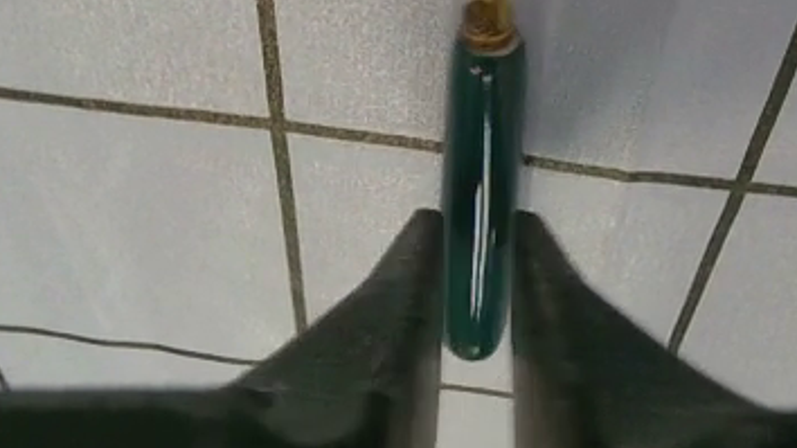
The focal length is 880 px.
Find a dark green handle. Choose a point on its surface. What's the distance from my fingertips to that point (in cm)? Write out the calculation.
Where the fingertips would meet: at (475, 225), depth ≈ 14.9 cm
Dark green handle: at (487, 79), depth ≈ 13.6 cm
Forward = object depth − fingertip depth = 13.6 − 14.9 = -1.3 cm
Right of the fingertips ≈ 0.2 cm
Down from the fingertips ≈ -2.4 cm
Straight-line distance = √(forward² + right² + down²) = √((-1.3)² + 0.2² + (-2.4)²) = 2.7 cm
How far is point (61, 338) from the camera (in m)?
0.214
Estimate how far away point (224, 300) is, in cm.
19.7
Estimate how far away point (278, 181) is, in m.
0.168
